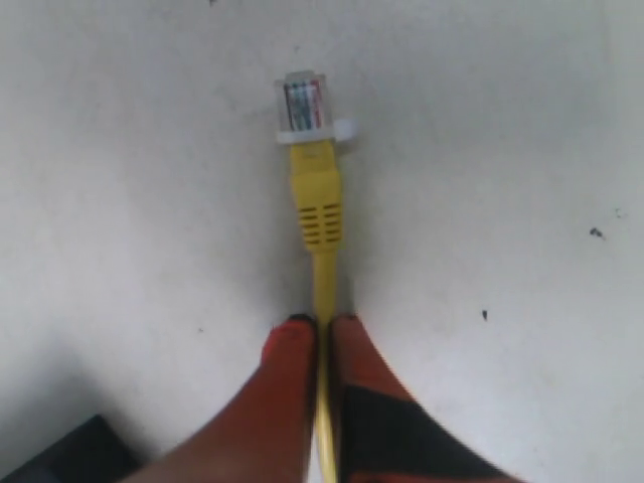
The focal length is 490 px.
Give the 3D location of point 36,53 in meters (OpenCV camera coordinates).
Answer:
(-0.068, -0.040, 0.120)

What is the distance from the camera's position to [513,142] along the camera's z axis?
0.116 metres

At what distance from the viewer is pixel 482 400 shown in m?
0.126

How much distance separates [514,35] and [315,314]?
78 millimetres

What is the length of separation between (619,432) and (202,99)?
0.431ft

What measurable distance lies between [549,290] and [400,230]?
0.039m

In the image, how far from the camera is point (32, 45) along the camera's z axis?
0.120 m

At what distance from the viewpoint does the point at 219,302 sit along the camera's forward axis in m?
0.126

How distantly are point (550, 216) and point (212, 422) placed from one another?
0.089 meters

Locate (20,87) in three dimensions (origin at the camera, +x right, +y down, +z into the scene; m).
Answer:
(-0.073, -0.032, 0.122)

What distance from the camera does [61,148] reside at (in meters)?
0.123

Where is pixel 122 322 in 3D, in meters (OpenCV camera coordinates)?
(-0.051, 0.027, 0.129)

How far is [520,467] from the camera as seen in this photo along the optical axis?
128mm

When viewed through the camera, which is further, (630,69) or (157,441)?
(157,441)

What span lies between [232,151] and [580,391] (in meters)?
0.104

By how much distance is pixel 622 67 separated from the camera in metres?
0.112

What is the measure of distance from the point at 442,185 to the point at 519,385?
0.054m

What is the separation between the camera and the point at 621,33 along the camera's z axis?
4.38 inches

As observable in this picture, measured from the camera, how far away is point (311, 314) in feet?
0.409
